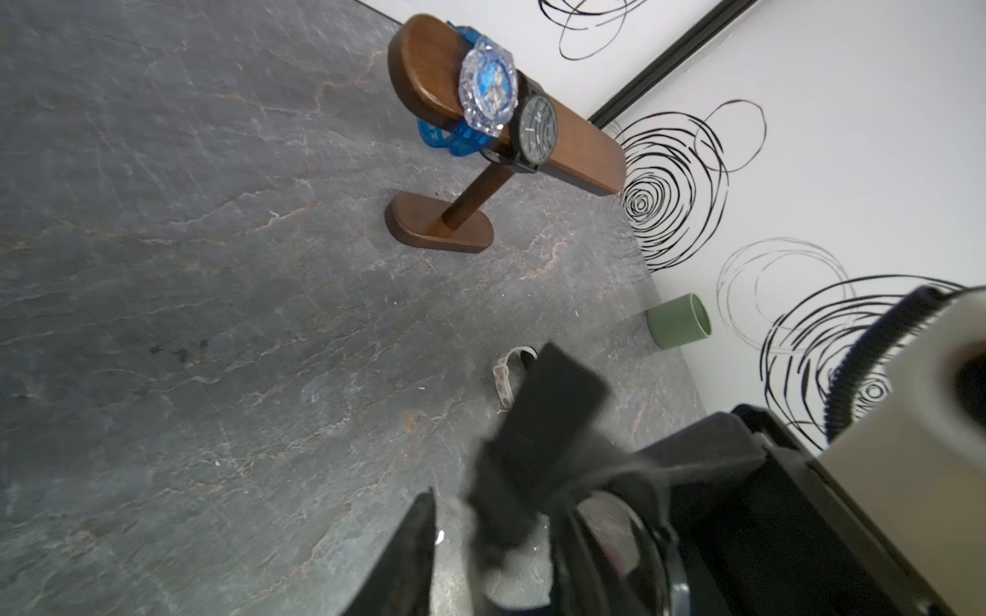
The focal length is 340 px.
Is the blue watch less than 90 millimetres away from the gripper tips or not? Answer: No.
